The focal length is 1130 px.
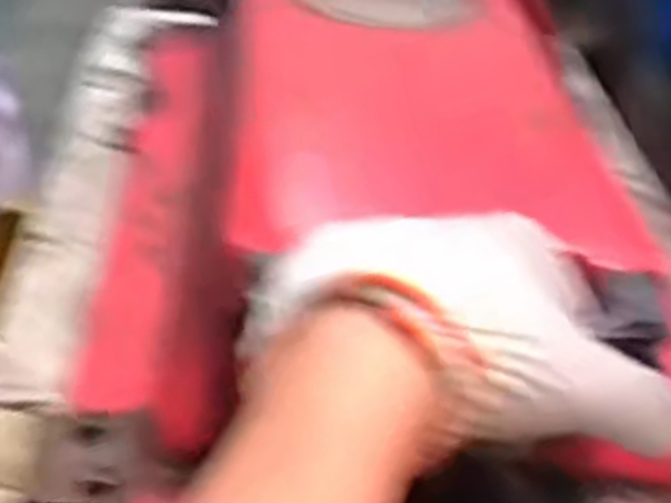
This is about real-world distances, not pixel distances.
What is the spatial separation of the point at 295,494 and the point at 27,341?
348 millimetres

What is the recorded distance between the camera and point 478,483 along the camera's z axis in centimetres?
41.7

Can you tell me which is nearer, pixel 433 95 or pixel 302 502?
pixel 302 502

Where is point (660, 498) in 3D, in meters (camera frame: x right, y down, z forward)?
(0.121, 0.091, 0.450)

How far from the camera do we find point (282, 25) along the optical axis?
64.4 cm

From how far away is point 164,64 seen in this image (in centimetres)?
78.9

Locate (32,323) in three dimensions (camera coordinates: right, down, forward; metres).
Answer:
(-0.163, 0.039, 0.606)

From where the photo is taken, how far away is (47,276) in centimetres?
62.1

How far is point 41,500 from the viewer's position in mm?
405

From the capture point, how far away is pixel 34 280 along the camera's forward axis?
0.620 meters

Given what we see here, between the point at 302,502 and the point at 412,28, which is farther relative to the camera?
the point at 412,28

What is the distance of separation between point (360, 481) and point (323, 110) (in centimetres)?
37.7

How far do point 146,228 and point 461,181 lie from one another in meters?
0.168

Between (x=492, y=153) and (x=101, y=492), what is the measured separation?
0.290 metres

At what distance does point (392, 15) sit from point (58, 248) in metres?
0.233

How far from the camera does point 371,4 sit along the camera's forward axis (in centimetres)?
64.6

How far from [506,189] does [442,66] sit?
0.089m

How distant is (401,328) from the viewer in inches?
12.13

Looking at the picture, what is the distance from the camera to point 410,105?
0.632 metres

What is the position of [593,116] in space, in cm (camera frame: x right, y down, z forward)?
(19.6, -10.4, 88.5)
